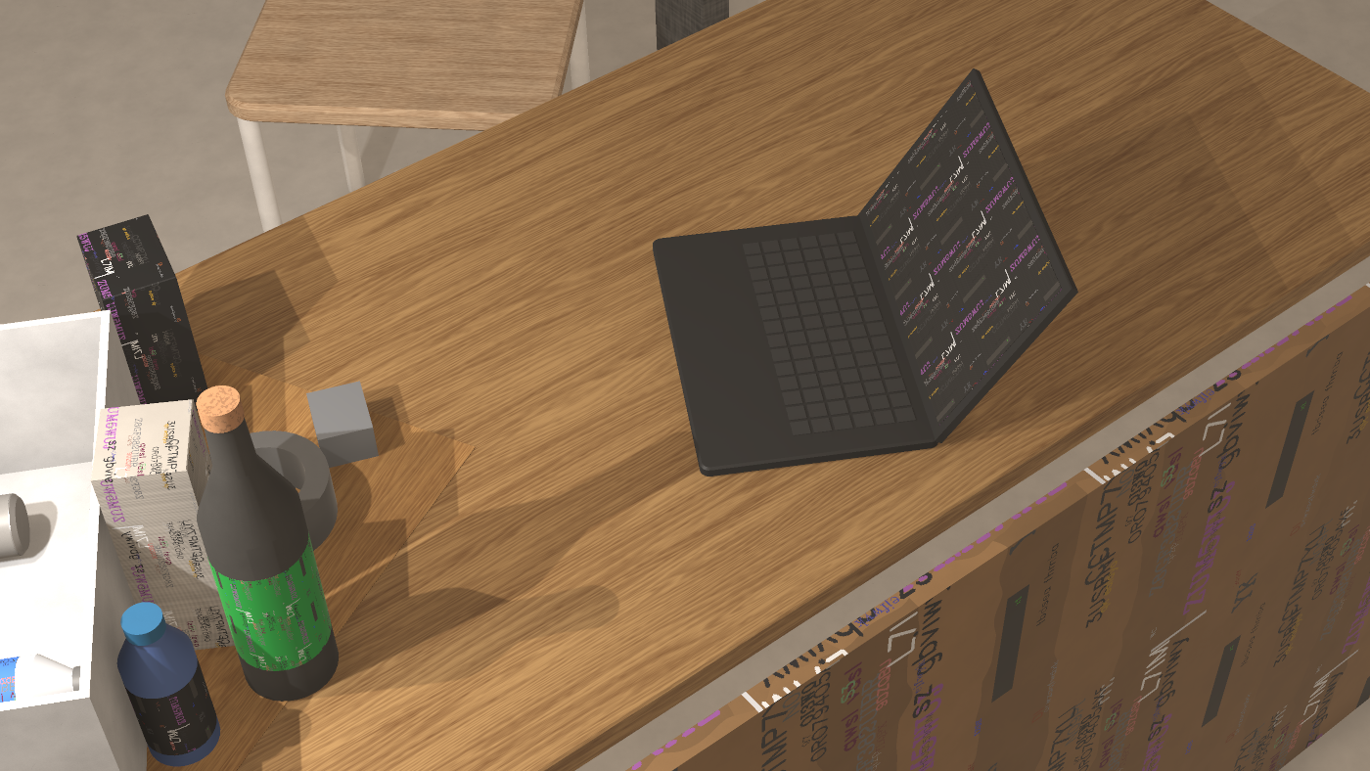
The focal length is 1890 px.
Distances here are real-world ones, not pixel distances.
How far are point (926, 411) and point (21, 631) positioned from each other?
0.79m

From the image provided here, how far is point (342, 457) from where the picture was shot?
1676 millimetres

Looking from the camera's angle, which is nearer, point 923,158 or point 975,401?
point 975,401

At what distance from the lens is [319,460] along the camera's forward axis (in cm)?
162.0

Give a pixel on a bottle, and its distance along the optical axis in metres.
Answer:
[262, 560], 1.383 metres

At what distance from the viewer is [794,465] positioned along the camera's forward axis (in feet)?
5.47

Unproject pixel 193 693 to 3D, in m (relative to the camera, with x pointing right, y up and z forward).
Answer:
(-0.368, -0.230, 1.418)

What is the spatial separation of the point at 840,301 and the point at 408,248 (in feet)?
1.43

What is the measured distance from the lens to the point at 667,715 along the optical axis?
91.54 inches

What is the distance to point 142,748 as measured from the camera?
1.46 m

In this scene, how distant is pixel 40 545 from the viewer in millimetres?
1619

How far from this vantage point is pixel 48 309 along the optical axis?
2.88 metres

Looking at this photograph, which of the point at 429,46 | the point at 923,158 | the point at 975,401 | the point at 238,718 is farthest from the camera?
the point at 429,46

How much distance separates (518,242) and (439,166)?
0.499 ft

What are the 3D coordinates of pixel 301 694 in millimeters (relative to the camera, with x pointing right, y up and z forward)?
(-303, -244, 1500)

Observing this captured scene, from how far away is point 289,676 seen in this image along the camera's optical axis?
1.48m

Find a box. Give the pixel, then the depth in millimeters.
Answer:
[145,309], 1633 millimeters

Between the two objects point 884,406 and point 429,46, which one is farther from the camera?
point 429,46

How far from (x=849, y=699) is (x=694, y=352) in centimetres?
44.9
